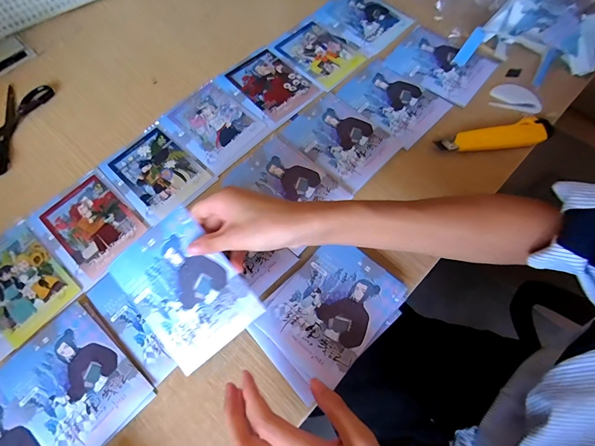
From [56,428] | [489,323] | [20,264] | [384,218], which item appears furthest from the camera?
[489,323]

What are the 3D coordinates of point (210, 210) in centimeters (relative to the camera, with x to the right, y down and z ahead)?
(-8.8, -1.2, 33.6)

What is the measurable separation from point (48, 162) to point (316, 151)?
0.385 m

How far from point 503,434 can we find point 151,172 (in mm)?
560

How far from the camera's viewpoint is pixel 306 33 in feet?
1.807

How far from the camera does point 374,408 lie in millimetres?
430

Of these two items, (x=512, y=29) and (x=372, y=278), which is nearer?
(x=372, y=278)

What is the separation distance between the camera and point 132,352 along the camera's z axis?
1.231 feet

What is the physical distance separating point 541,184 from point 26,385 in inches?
34.38

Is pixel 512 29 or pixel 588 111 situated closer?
pixel 512 29

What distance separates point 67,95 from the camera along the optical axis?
51.9cm

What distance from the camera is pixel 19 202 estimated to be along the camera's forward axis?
17.99 inches

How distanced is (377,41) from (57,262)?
1.829ft

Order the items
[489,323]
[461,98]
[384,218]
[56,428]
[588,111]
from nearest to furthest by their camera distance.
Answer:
[384,218] < [56,428] < [461,98] < [588,111] < [489,323]

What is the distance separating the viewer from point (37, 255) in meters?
0.422

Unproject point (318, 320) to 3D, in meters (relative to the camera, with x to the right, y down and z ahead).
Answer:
(0.023, 0.108, 0.368)

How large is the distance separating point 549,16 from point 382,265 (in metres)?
0.417

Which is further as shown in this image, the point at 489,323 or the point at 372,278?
the point at 489,323

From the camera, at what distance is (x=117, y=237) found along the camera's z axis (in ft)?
1.408

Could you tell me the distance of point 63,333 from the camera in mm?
380

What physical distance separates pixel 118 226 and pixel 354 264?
1.006 feet

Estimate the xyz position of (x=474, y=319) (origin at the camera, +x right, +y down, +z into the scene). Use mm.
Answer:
(545, 297, 1026)

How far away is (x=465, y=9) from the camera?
0.539 metres
